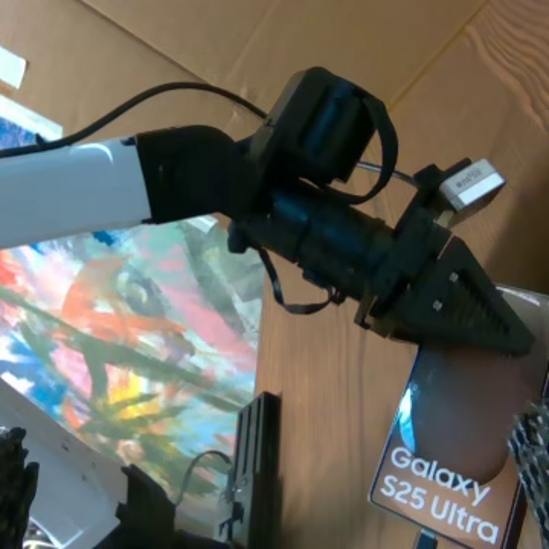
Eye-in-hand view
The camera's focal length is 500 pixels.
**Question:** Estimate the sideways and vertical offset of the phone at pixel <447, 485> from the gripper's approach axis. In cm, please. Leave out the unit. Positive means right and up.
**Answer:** [11.5, -16.4]

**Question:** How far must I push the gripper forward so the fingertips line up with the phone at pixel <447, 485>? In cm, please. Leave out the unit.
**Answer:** 14.1

